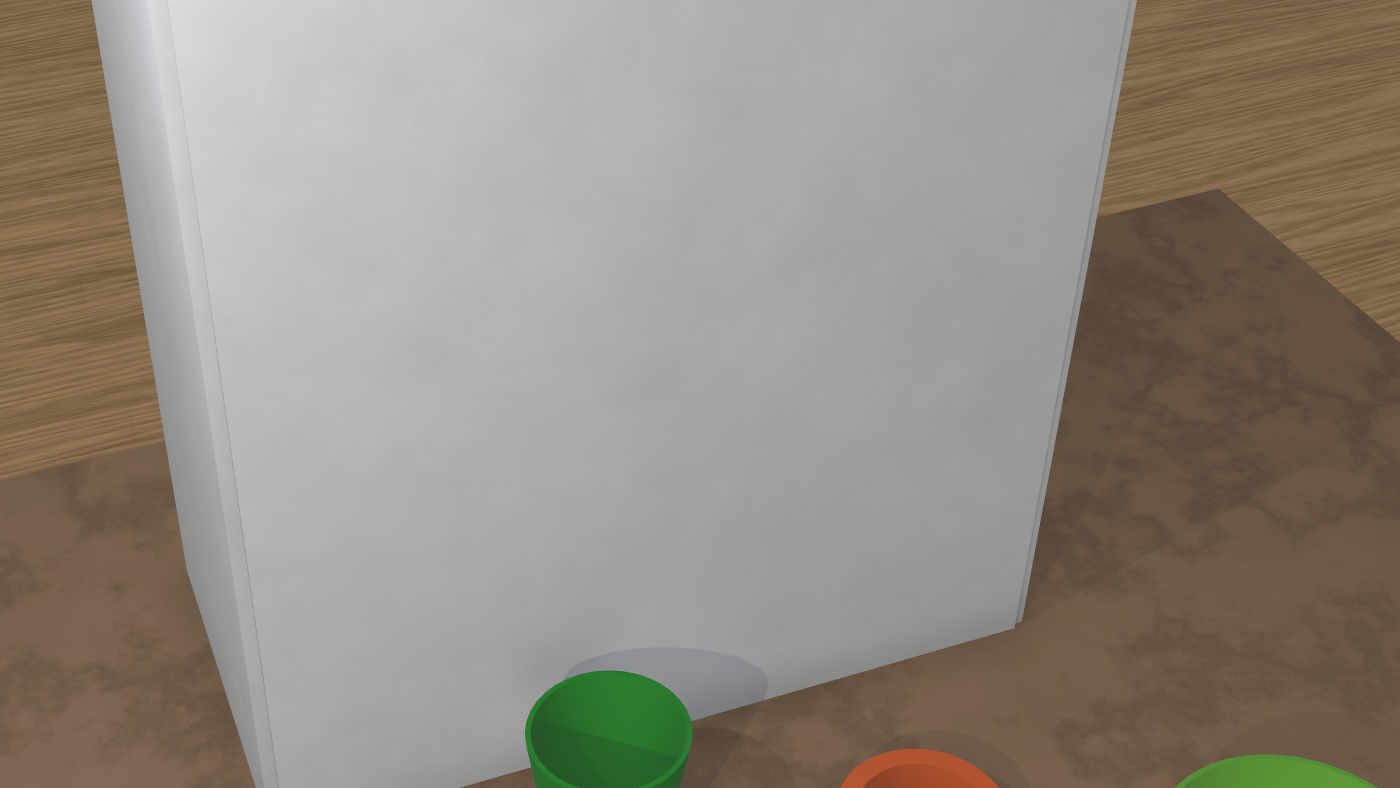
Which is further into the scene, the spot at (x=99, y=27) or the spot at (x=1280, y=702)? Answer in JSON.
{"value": "spot at (x=1280, y=702)"}
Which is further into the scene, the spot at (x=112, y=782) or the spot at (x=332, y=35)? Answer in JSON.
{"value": "spot at (x=112, y=782)"}
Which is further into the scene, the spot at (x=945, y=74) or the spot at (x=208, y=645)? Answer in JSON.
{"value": "spot at (x=208, y=645)"}
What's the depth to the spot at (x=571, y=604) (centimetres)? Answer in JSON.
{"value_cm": 111.0}
